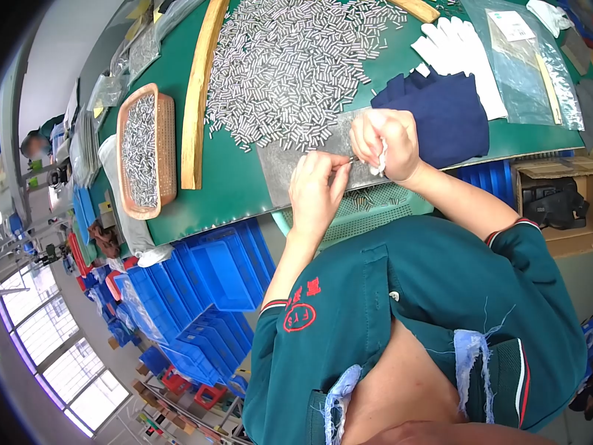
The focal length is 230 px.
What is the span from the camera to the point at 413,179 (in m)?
0.231

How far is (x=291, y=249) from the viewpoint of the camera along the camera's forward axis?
1.085 ft

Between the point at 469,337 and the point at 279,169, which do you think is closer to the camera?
the point at 469,337

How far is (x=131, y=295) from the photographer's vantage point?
876 mm

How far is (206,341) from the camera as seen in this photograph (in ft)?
4.098

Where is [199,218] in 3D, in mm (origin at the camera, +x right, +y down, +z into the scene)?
(-206, -9, 450)

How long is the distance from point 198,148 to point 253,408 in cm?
43.0

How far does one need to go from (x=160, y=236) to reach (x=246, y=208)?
325 mm

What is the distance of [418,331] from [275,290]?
10.37 inches

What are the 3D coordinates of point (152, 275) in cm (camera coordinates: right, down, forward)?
(-70.4, 24.8, 92.3)

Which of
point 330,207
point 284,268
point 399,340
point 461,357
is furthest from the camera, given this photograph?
point 284,268

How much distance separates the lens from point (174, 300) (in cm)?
98.3

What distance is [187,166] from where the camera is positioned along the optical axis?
40.1 centimetres

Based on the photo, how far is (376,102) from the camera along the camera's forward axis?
26.5 centimetres

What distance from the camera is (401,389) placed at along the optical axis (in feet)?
0.413

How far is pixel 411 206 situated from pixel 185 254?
115.2cm

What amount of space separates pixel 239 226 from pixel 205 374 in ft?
3.087

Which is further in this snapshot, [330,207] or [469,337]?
[330,207]

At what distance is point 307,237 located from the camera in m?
0.307

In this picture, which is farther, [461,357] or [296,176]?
[296,176]

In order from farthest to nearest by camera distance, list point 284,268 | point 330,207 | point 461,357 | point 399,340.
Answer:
point 284,268
point 330,207
point 399,340
point 461,357

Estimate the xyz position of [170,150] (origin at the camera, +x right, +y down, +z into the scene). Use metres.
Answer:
(-0.268, -0.151, 0.410)

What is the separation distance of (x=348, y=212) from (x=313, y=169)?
8.42 inches
